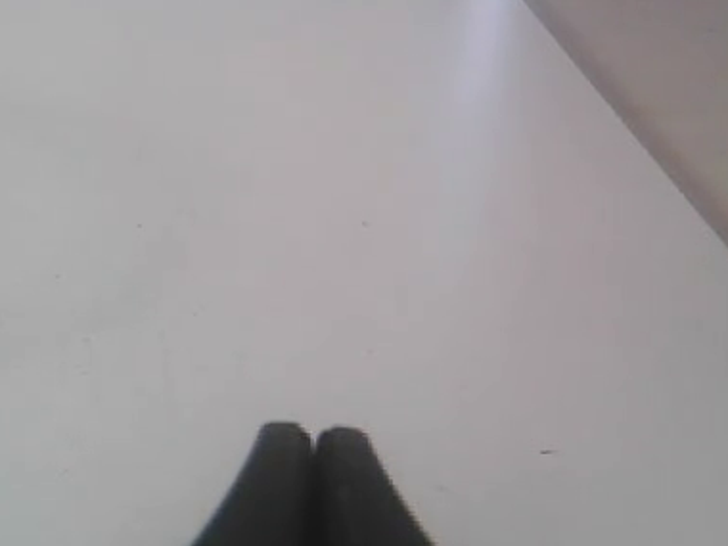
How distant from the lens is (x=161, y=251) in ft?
1.37

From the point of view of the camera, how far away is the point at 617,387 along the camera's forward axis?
37.3 cm

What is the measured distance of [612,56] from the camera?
0.62 meters

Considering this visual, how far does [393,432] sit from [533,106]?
0.28 m

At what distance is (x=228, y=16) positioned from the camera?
2.061 ft

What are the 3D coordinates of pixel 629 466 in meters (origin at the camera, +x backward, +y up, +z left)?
(-0.342, -0.068, -0.093)

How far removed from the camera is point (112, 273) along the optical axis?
0.40m

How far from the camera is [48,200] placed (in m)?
0.44

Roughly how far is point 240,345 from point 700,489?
175mm

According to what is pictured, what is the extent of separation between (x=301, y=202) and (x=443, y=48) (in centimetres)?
20.6

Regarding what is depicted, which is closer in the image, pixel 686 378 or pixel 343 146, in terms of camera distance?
pixel 686 378

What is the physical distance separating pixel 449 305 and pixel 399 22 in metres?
0.30

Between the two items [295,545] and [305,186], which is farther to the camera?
[305,186]

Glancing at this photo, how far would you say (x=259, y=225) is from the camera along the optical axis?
0.44 meters

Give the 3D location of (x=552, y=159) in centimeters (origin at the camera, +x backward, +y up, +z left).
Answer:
(-50.6, 6.0, -10.0)

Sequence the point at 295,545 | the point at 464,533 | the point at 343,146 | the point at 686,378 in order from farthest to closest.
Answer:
1. the point at 343,146
2. the point at 686,378
3. the point at 464,533
4. the point at 295,545

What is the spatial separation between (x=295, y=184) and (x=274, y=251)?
0.06 metres

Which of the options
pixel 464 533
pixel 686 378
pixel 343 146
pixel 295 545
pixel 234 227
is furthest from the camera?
pixel 343 146

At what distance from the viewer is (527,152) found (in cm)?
51.2

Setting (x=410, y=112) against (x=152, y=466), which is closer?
(x=152, y=466)

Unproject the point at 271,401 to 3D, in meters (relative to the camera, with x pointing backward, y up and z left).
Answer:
(-0.352, -0.048, 0.035)

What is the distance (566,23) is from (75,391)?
45.5 cm

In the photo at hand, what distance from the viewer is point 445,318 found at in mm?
397
